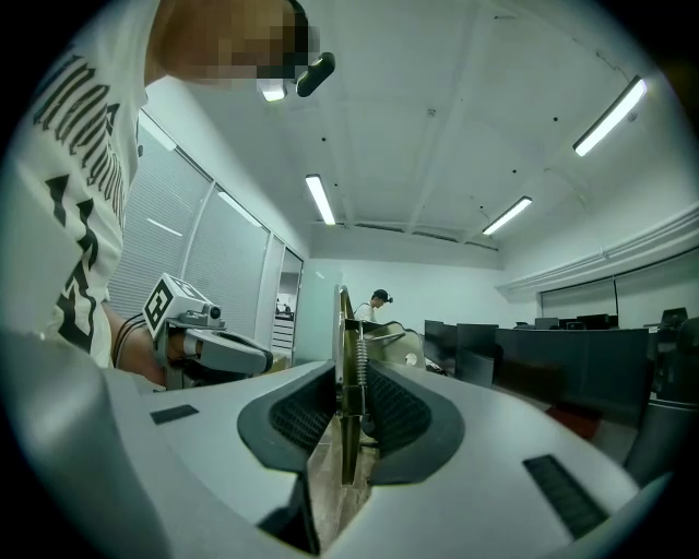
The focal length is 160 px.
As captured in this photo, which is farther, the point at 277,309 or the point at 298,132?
the point at 277,309

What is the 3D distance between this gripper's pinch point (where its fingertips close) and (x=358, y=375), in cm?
1.7

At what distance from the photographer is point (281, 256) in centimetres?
268.1

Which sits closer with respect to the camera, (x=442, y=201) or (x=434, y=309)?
(x=442, y=201)

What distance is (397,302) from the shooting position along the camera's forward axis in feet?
11.295

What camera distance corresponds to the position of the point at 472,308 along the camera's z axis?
330.6 cm

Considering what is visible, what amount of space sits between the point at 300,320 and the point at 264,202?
7.850 feet

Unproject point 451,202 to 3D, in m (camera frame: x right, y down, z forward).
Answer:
(2.014, -1.576, 2.872)

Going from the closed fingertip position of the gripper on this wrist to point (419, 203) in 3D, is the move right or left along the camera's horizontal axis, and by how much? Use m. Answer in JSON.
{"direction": "right", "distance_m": 1.319}

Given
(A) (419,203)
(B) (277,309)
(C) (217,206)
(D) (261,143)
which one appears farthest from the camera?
(B) (277,309)

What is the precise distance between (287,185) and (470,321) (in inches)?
186.19

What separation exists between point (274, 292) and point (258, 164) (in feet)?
6.409

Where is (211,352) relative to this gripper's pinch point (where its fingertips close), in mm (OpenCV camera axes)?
(-144, 24, 29)

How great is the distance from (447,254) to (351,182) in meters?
2.787

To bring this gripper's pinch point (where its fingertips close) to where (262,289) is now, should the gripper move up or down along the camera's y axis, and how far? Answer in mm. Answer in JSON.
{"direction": "down", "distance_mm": 92}

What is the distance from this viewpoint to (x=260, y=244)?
2.133 metres

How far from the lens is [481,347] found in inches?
41.91

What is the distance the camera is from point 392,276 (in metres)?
3.608

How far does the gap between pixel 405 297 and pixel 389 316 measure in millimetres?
545

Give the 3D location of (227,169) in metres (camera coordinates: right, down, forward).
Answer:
(-1.401, -1.241, 1.383)

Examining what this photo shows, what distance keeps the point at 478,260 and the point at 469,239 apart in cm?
59.7

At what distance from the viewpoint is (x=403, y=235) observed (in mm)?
3891

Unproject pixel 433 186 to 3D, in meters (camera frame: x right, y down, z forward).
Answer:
(1.360, -1.586, 2.399)

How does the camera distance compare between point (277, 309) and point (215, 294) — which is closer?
point (215, 294)

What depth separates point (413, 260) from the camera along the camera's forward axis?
12.134 ft

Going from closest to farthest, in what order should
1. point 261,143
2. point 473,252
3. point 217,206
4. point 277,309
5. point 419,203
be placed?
point 217,206 → point 261,143 → point 419,203 → point 277,309 → point 473,252

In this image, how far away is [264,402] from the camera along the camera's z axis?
48 mm
